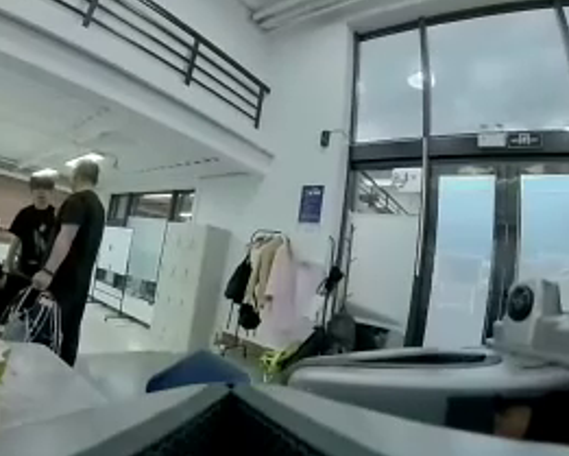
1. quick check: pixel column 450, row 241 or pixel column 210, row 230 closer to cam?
Pixel column 450, row 241
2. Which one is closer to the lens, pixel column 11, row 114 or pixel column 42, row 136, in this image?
Pixel column 11, row 114
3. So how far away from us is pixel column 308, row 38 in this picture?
440 cm
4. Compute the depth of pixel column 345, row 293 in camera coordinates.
360 cm
